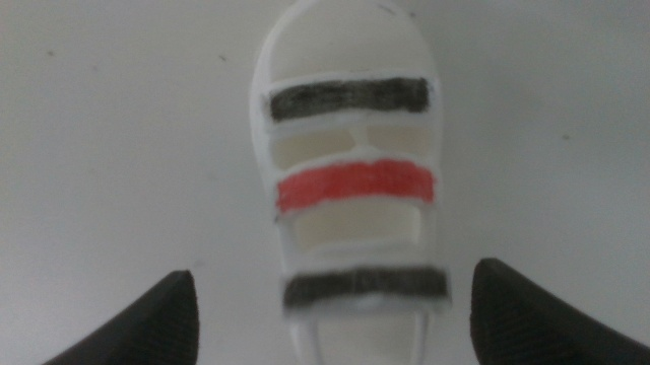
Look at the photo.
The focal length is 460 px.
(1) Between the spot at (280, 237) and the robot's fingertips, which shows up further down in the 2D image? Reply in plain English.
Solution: The robot's fingertips are further down in the 2D image.
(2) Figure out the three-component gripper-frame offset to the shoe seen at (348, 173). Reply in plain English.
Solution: Reaching the shoe seen at (348, 173) means the fingers travel 0 inches to the right, 1 inch up and 1 inch forward.
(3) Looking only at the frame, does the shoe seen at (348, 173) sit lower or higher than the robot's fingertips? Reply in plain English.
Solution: The shoe seen at (348, 173) is higher in the frame.
